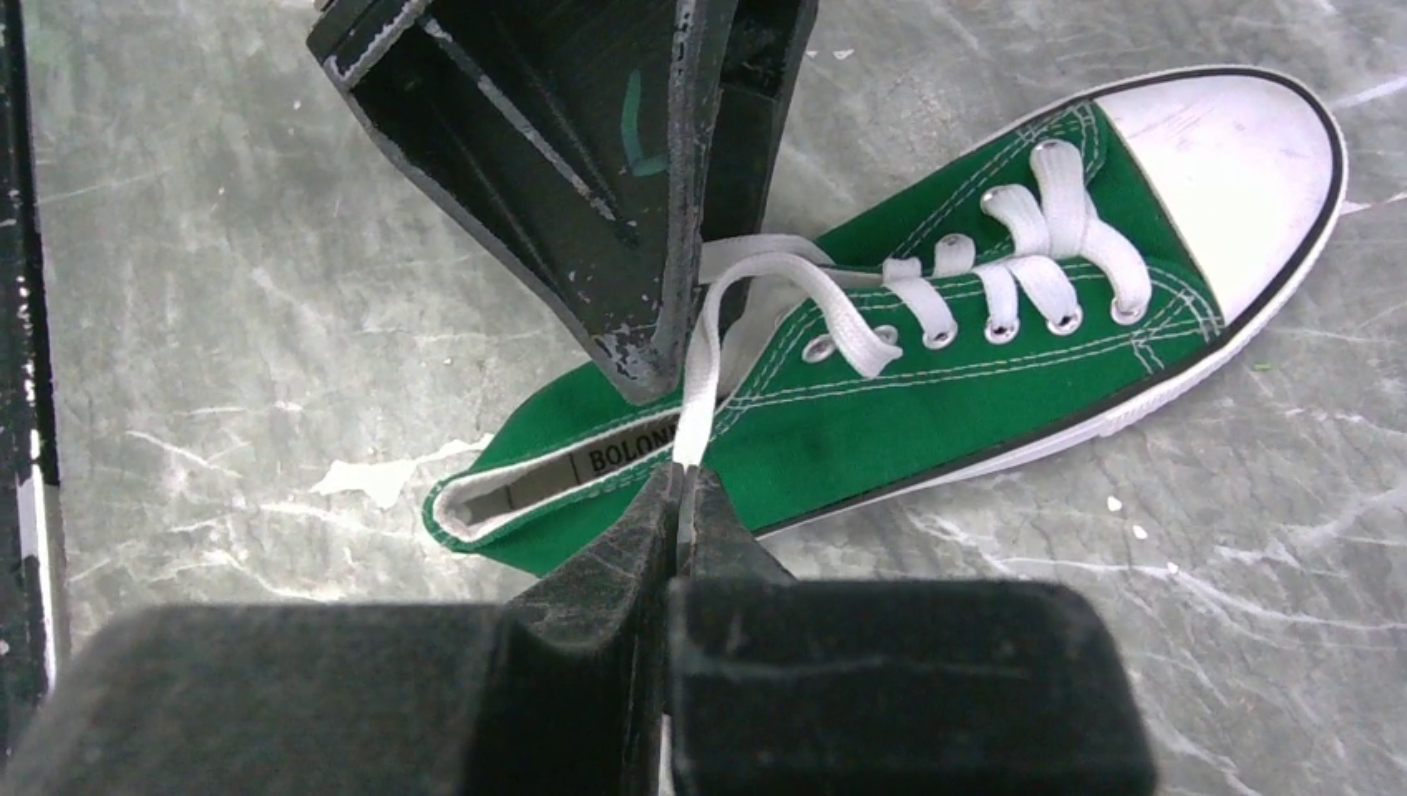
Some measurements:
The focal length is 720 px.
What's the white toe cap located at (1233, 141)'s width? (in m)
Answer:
It's about 0.047 m across.
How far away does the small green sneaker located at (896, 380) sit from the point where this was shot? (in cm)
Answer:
Close to 18.8 cm.
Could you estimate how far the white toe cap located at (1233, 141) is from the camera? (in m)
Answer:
Close to 0.185 m.
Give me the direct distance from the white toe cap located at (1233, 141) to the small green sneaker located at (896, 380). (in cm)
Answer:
Best guess: 10.7 cm.
